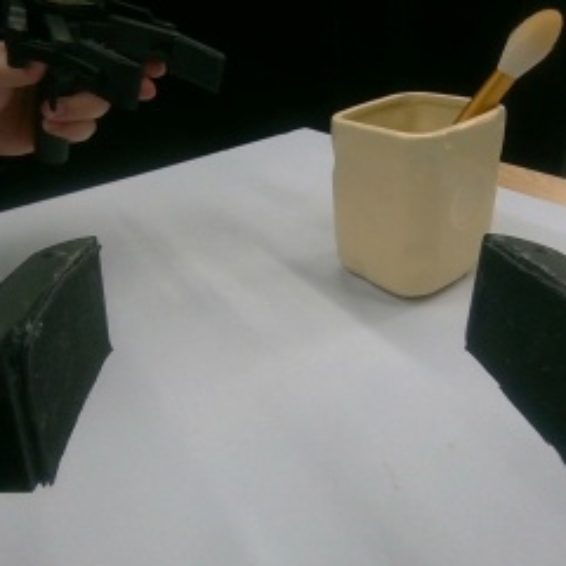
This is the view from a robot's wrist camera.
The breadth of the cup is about 10.1 centimeters.
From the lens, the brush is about 29.3 centimeters away.
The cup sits 28.6 centimeters from the camera.
